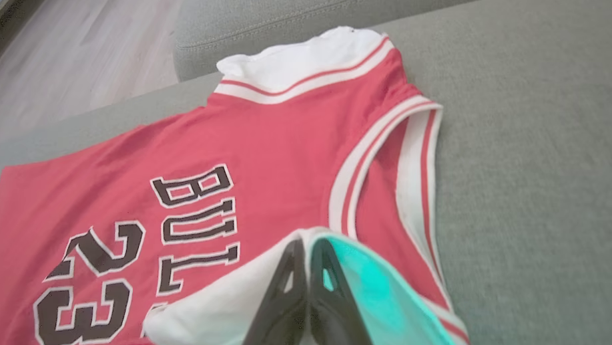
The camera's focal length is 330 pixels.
**Less than 0.1 metres between the lens and the spot at 111,156?
[A] No [B] Yes**
A

**What's the range from the camera to the spot at 298,152?
[A] 0.23 metres [B] 0.04 metres [C] 0.13 metres [D] 0.08 metres**
A

**Which is the more faraway one, the spot at 486,95 or the spot at 407,208?
[A] the spot at 407,208 [B] the spot at 486,95**
B

**Quick one: how much further out is the spot at 160,63 than the spot at 527,170?
[A] 1.65 metres [B] 1.06 metres**
B

**Please determine how far apart the spot at 407,208 and the spot at 527,170 are.
[A] 0.36 metres [B] 0.07 metres [C] 0.21 metres [D] 0.12 metres**
B

**what is distance of the spot at 537,33 to the camera
[A] 0.25 metres [B] 0.14 metres**
A

**Say how far the spot at 111,156 is from the spot at 537,33.
[A] 0.66 metres [B] 0.35 metres [C] 0.19 metres**
B

